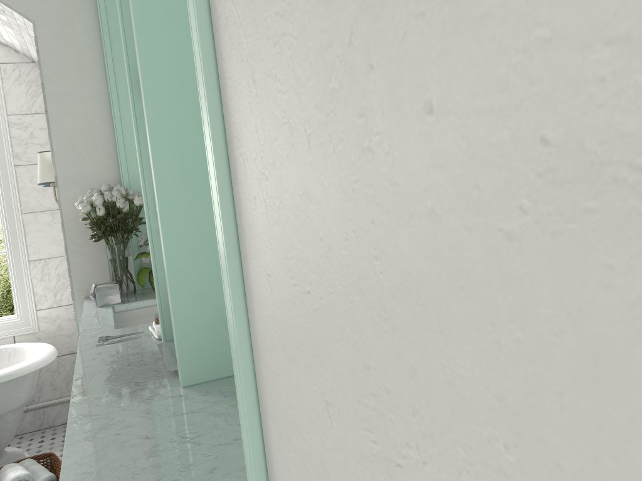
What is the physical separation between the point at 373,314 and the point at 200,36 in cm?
50

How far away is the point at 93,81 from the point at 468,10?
11.2ft

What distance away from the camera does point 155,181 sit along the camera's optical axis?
59.0 inches

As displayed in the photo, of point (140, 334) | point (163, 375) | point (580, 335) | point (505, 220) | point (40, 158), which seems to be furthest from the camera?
point (40, 158)

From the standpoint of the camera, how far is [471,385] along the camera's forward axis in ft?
0.97

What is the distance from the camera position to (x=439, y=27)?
0.93ft

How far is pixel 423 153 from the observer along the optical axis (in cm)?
31

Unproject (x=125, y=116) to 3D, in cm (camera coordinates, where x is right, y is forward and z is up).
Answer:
(-116, 330, 60)

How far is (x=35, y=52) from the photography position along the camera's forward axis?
3880mm

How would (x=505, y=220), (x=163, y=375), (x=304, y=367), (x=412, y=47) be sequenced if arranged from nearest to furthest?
(x=505, y=220) < (x=412, y=47) < (x=304, y=367) < (x=163, y=375)

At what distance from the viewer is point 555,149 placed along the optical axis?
22 cm

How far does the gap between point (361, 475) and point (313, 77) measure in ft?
1.07

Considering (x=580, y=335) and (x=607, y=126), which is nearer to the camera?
(x=607, y=126)

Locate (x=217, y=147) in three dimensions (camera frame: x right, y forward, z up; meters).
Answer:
(-0.14, 0.74, 0.09)

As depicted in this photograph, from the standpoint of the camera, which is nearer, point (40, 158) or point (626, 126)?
point (626, 126)

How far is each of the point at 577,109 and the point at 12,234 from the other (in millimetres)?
4674

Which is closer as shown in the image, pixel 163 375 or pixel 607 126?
pixel 607 126

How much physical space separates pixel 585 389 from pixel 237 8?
20.9 inches

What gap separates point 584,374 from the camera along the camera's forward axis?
22cm

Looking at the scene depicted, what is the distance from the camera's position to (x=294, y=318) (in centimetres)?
57

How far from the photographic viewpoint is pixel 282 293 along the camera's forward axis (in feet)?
1.96

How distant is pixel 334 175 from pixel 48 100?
3.25 metres

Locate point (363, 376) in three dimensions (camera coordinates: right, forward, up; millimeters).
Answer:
(33, 426, -122)
